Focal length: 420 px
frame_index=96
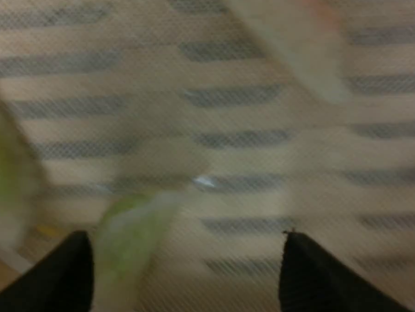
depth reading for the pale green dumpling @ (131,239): 12.8 cm
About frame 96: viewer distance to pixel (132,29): 11.6 cm
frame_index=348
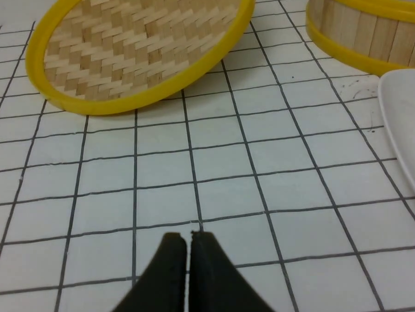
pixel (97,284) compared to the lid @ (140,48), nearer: pixel (97,284)
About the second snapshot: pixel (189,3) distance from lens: 47.1 cm
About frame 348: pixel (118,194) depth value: 31.9 cm
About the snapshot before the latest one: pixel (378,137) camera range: 12.4 cm
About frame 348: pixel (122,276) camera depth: 26.5 cm
